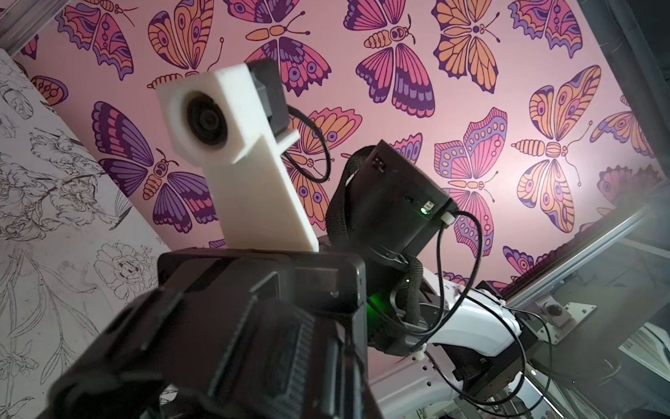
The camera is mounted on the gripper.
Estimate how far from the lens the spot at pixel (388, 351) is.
9.5 inches
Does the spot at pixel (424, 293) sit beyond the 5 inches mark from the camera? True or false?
True
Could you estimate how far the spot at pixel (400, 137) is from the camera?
25.5 inches
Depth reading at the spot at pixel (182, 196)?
24.8 inches
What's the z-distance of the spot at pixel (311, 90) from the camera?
24.2 inches
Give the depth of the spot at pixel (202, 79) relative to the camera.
4.4 inches
